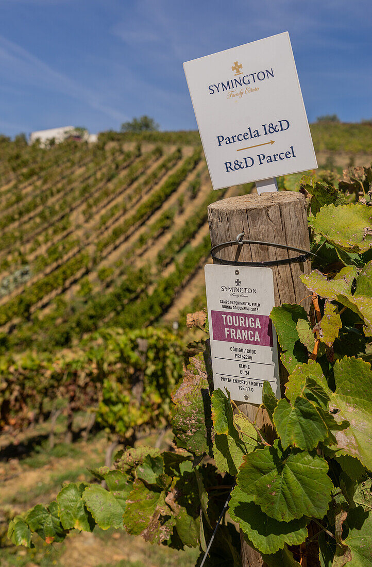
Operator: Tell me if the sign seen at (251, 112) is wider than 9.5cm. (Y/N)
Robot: Y.
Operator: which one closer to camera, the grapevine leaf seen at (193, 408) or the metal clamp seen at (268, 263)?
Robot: The metal clamp sits closer.
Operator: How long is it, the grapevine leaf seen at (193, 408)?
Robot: 13.3cm.
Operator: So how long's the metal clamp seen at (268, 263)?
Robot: close to 12.8cm
